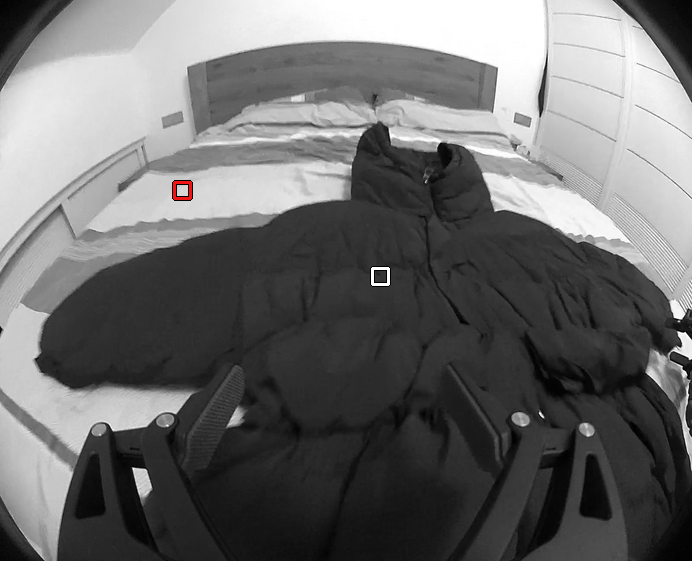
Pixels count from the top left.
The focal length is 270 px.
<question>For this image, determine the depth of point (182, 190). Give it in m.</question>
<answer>about 0.537m</answer>
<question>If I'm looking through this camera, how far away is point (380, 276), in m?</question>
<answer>about 0.277m</answer>
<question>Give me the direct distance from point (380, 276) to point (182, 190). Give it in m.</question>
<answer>about 0.564m</answer>
